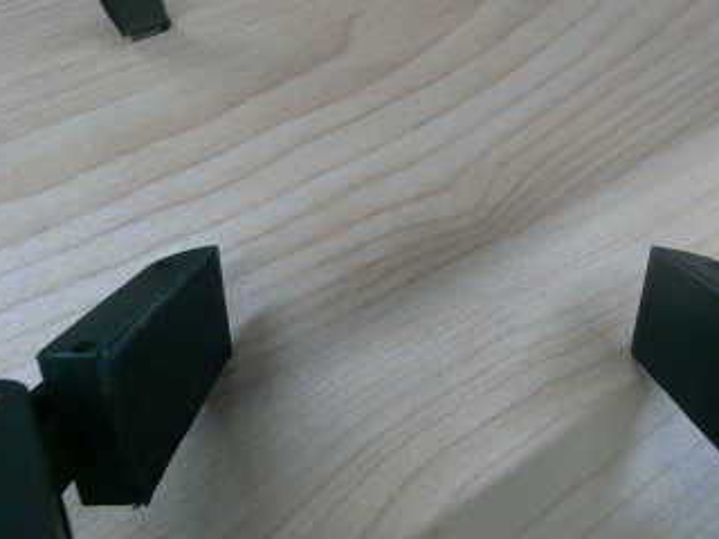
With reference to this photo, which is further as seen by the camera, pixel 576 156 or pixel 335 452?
pixel 576 156

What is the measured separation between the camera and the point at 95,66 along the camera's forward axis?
0.145 m

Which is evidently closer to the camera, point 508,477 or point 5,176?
point 508,477

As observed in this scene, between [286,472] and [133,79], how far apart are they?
0.116 m

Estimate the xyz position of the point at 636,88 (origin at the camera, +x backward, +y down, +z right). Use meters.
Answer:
(-0.141, -0.055, 0.084)

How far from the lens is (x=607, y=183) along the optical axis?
126 millimetres

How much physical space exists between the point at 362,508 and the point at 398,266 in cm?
5.2

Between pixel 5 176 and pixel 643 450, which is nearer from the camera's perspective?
pixel 643 450

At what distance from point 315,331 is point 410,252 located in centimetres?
2.9

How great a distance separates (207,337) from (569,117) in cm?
11.4

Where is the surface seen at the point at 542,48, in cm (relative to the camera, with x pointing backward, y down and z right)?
(-14.9, -7.0, 5.8)

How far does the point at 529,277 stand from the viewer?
0.113 metres

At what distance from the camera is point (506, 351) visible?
10.5 cm

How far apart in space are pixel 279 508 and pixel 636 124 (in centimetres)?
13.6

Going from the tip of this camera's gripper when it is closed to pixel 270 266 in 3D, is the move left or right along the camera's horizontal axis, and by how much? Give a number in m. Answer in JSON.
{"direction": "left", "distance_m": 0.039}

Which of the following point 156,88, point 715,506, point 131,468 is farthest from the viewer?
point 156,88

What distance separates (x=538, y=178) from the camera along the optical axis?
12.6cm

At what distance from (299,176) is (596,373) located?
0.085 metres

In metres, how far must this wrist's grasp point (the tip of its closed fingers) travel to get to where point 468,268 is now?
0.011

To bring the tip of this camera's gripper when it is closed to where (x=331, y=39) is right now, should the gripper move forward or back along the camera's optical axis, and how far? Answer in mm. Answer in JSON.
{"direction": "forward", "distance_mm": 39}

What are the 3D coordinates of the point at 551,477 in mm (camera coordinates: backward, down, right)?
(-94, 41, 38)

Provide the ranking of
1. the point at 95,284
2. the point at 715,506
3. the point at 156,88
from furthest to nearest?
the point at 156,88, the point at 95,284, the point at 715,506

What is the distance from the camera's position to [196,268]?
0.085 meters

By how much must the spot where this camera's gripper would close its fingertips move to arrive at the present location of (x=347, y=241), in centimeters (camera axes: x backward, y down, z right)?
(-0.7, -1.3, -2.1)

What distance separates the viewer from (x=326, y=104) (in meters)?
0.138

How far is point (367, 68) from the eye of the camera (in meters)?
0.144

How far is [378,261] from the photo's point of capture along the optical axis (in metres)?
0.116
